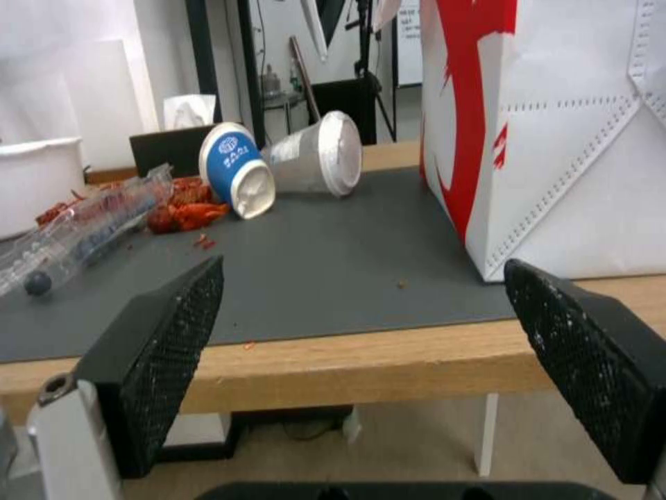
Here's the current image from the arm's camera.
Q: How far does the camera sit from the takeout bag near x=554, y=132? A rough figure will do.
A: Maybe 21 cm.
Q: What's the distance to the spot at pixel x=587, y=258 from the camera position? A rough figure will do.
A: I'd estimate 22 cm.
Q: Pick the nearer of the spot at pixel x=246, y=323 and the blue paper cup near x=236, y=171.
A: It's the spot at pixel x=246, y=323.
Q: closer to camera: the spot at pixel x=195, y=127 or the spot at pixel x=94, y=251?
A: Should be the spot at pixel x=94, y=251.
